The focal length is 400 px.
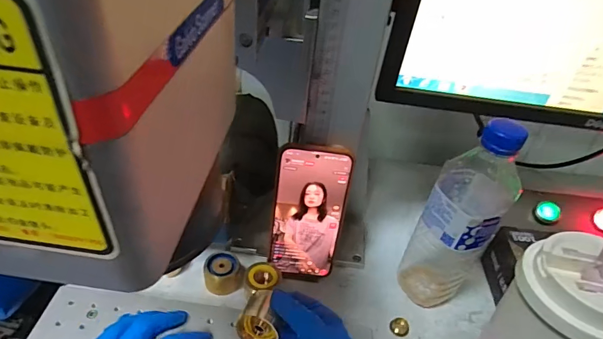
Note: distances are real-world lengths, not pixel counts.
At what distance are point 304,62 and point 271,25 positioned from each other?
0.140 feet

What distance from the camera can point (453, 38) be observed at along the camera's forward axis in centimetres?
41.8

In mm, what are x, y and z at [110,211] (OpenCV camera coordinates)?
(-46, 10, 94)

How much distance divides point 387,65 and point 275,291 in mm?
238

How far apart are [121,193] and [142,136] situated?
0.58 inches

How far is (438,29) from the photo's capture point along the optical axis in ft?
1.367

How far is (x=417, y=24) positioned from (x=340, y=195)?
0.613ft

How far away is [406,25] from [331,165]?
0.143m

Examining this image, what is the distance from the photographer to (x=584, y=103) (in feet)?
1.313

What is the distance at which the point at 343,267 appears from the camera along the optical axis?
485 millimetres

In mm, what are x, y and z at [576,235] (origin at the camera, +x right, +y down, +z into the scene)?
(198, 48, 292)

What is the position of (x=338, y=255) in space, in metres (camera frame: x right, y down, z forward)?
(0.046, 0.108, 0.492)

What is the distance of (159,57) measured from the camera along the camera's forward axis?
0.327 feet

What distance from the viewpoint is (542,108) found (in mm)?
411

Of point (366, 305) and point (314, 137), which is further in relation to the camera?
point (366, 305)

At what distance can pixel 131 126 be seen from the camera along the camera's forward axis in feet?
0.288

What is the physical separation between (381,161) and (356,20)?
35.1 cm

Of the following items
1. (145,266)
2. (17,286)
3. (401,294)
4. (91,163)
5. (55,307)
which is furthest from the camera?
(17,286)

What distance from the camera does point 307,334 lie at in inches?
12.28

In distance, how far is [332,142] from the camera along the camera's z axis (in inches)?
15.89

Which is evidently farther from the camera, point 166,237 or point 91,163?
point 166,237

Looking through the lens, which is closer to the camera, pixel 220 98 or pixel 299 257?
pixel 220 98

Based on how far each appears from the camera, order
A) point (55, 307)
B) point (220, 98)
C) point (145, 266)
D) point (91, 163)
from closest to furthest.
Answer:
1. point (91, 163)
2. point (145, 266)
3. point (220, 98)
4. point (55, 307)
